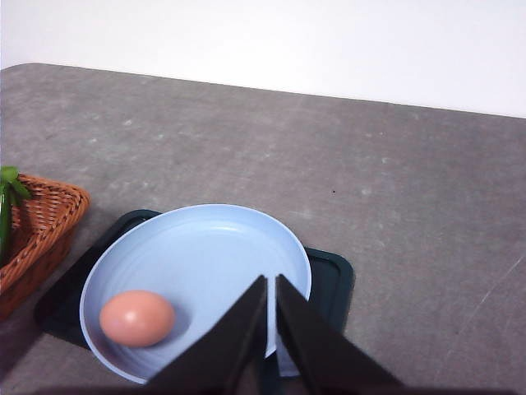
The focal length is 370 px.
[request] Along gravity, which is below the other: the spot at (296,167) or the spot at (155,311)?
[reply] the spot at (296,167)
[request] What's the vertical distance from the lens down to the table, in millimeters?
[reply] 295mm
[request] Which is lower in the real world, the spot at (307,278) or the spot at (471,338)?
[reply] the spot at (471,338)
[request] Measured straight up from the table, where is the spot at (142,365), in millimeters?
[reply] 15mm
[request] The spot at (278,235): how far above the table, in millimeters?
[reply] 28mm
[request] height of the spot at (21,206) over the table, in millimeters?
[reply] 38mm
